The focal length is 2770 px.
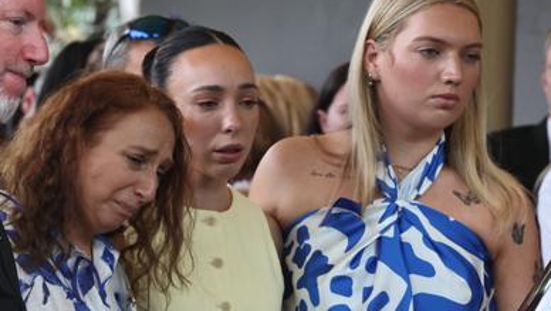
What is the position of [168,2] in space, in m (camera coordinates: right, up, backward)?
(-0.85, 1.22, -22.09)

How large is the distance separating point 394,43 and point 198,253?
702 millimetres

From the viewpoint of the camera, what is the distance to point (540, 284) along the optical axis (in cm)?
339

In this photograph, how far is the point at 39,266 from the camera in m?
5.31

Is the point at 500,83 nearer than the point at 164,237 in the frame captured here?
No

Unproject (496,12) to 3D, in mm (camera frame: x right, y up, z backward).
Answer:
(1067, 693, -13442)

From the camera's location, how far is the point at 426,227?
6.13 metres

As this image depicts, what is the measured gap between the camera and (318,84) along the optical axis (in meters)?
20.2

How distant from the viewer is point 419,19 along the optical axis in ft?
20.8

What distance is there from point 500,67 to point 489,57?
0.16m

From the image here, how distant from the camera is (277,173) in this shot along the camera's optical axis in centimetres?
649

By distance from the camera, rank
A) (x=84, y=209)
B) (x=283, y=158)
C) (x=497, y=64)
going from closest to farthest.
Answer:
(x=84, y=209) → (x=283, y=158) → (x=497, y=64)

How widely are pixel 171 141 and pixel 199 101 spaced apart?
61 centimetres

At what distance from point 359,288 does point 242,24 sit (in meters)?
14.9

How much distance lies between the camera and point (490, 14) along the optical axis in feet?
44.1

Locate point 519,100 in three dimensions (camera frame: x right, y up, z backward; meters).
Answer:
(1.51, 0.34, -17.24)

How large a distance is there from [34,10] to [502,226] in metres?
1.70

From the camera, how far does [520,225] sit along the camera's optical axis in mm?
6256

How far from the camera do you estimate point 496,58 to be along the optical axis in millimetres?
13385

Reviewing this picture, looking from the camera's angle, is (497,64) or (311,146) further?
(497,64)

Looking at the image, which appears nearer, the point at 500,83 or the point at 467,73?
the point at 467,73

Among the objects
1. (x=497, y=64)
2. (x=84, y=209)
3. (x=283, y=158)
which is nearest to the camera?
(x=84, y=209)

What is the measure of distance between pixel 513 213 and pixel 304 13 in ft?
46.0
